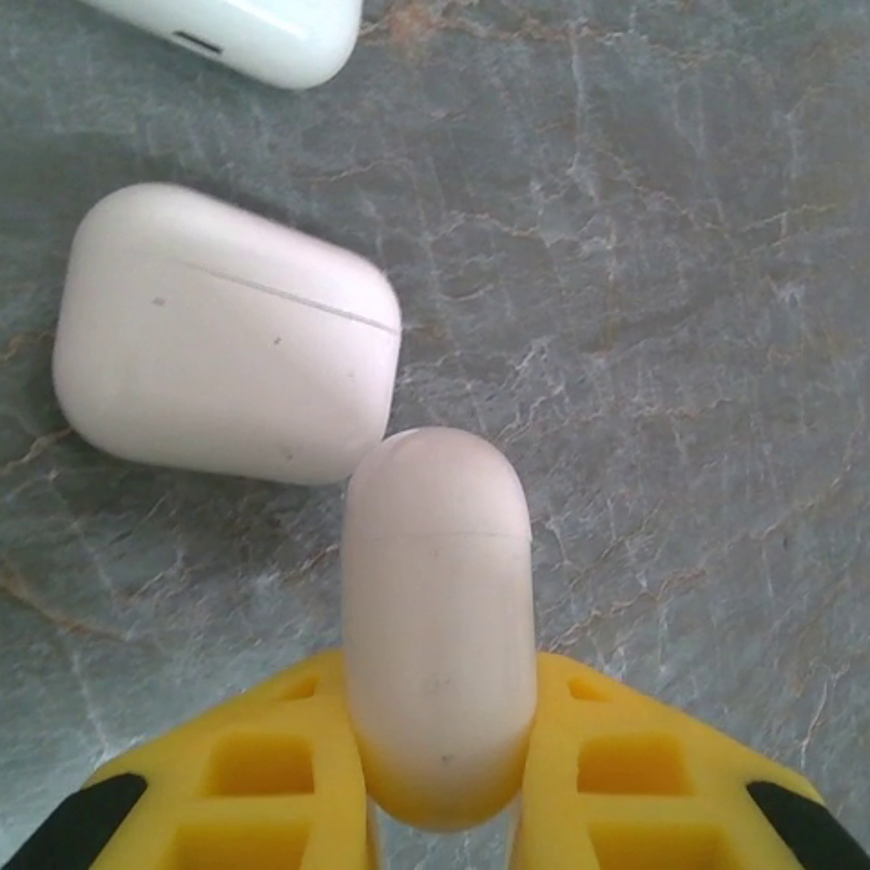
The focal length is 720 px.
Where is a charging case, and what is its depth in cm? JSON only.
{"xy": [227, 343], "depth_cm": 11.2}
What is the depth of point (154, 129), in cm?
12.6
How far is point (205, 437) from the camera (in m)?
0.113
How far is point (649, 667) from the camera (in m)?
0.224
